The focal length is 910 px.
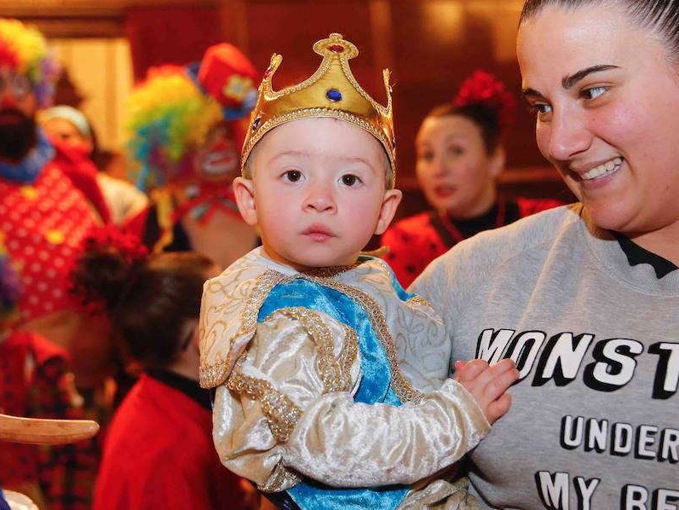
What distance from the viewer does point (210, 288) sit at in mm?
1474

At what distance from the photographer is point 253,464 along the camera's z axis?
138 centimetres

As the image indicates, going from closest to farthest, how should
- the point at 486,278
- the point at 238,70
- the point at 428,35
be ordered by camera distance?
the point at 486,278
the point at 238,70
the point at 428,35

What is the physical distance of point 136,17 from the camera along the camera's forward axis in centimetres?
635

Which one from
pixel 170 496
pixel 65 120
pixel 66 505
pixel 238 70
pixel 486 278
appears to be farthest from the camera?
pixel 65 120

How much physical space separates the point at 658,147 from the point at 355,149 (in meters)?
0.46

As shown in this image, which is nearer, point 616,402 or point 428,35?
point 616,402

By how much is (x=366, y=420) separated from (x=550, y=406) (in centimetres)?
28

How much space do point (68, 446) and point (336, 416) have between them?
2269 mm

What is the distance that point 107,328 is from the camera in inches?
152

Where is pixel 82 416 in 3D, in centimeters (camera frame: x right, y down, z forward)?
(-100, 63, 350)

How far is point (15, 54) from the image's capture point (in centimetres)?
415

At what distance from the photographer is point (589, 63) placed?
133 cm

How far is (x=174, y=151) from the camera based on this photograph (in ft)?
12.2

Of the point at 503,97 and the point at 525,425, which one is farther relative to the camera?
the point at 503,97

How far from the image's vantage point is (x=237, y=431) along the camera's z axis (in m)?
1.37

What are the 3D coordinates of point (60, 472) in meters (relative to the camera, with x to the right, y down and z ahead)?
(-0.98, 0.76, 3.15)

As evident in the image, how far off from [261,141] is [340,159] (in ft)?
0.49

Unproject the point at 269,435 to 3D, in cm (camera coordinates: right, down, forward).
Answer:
(-10, 27, 135)

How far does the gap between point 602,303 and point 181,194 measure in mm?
2469

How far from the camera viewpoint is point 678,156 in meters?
1.35

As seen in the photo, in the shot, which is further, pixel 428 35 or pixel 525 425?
pixel 428 35

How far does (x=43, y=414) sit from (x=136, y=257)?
92 centimetres
